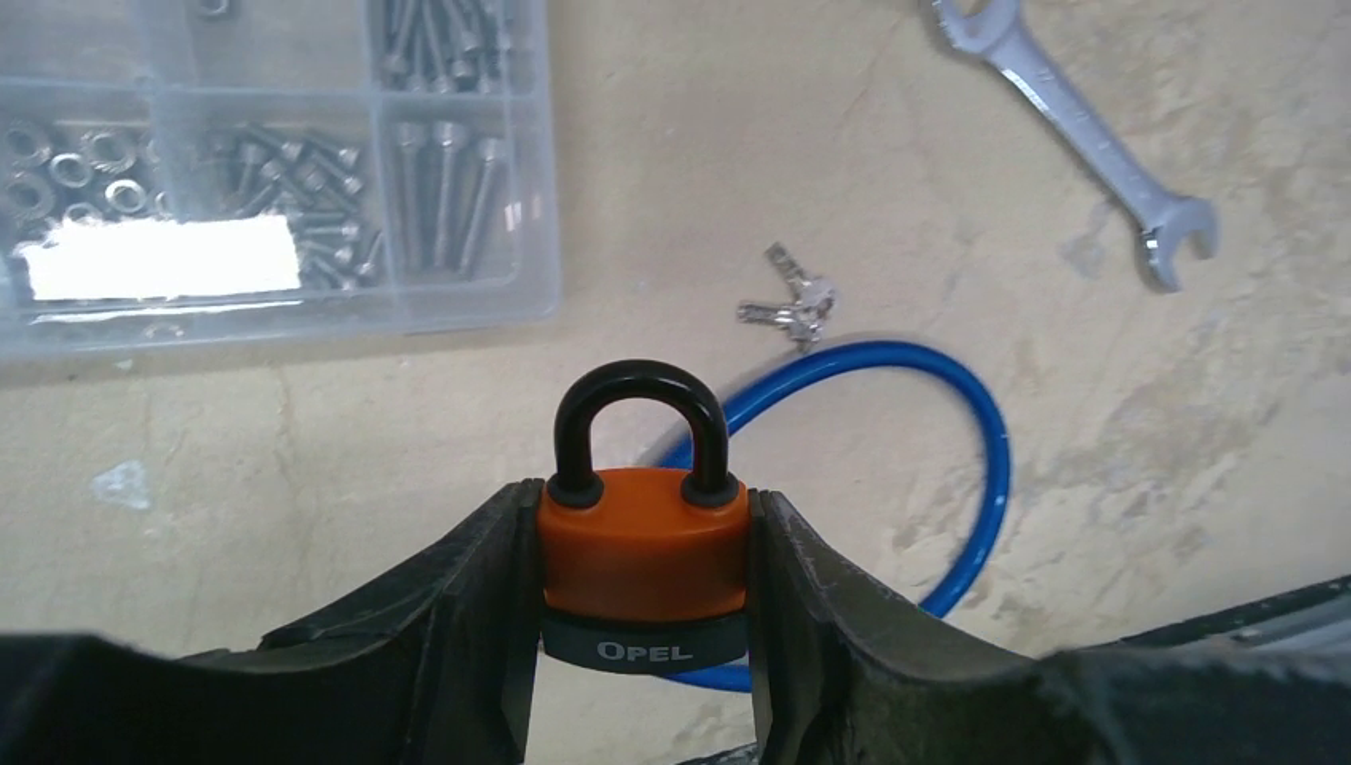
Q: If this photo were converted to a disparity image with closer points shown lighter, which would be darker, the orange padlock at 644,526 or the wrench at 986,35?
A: the wrench
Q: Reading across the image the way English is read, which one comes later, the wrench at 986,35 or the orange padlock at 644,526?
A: the wrench
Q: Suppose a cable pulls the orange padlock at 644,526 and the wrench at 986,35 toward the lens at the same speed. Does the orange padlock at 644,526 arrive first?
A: yes
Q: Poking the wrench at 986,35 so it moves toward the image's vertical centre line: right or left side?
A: right
